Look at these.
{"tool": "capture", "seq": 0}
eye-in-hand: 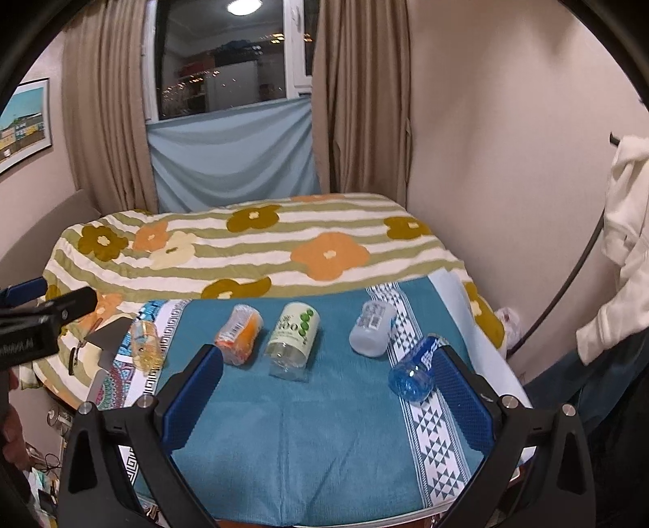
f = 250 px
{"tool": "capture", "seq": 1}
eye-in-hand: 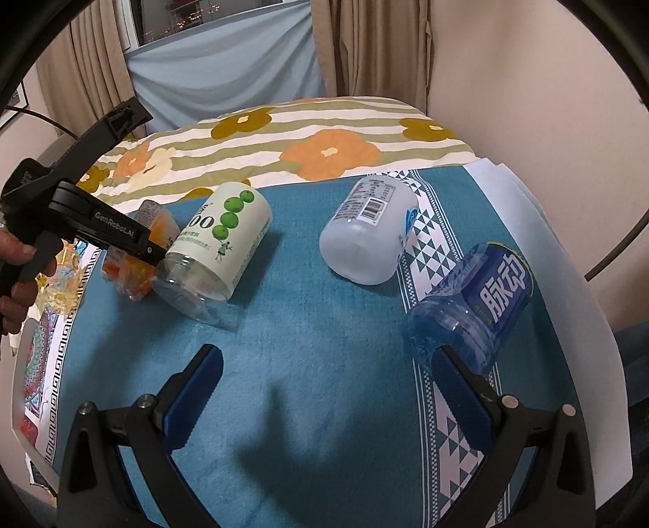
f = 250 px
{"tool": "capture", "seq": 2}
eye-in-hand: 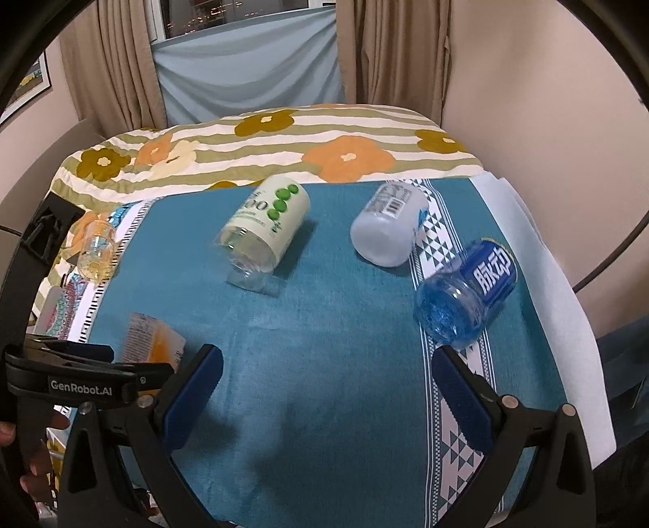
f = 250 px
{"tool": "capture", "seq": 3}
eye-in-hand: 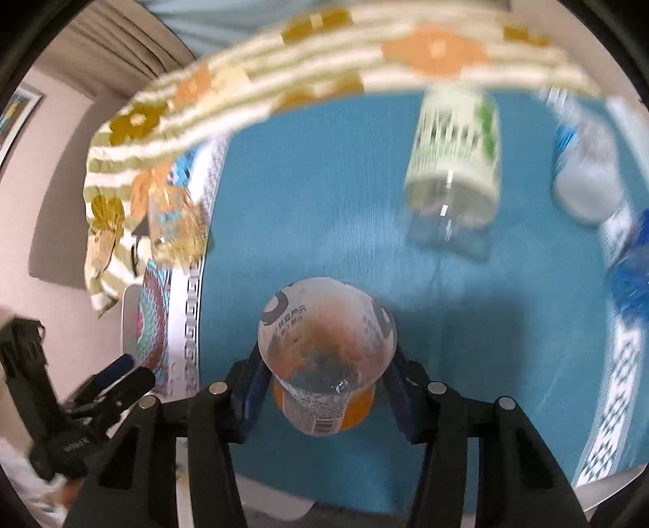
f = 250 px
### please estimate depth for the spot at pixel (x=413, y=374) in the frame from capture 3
approx. 3 in

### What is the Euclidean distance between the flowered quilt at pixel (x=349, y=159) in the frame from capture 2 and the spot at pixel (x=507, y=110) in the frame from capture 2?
approx. 26 in

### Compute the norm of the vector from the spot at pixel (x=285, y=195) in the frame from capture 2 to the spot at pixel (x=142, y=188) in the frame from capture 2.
approx. 34 in

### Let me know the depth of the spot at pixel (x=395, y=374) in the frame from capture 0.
approx. 12 in

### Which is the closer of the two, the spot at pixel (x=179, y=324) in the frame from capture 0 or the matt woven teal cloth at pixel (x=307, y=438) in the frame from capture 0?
the matt woven teal cloth at pixel (x=307, y=438) in the frame from capture 0

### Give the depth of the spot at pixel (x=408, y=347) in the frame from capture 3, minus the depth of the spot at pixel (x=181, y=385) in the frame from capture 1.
4 in

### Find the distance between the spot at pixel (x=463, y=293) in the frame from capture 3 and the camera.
approx. 6 in

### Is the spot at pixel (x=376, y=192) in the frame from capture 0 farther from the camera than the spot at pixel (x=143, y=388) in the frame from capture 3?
yep

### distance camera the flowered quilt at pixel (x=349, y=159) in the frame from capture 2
approx. 28 in

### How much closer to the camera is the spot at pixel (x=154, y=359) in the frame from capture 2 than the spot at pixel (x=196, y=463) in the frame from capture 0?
3 in

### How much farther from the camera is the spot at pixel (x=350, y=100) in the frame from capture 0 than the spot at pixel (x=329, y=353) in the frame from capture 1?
37 in

